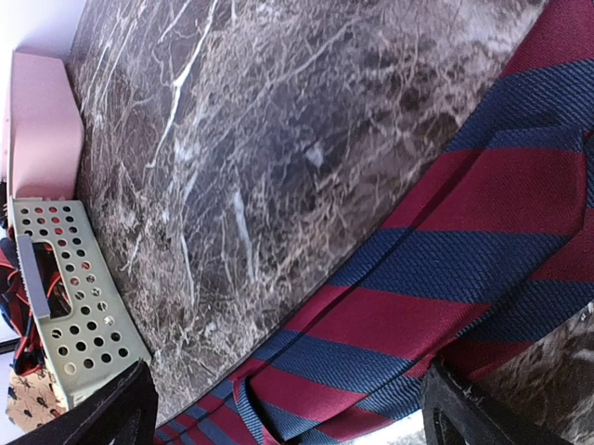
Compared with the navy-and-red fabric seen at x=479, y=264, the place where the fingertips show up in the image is lower.
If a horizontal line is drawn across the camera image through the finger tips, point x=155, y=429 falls below it.
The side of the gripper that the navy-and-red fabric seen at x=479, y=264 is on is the right.
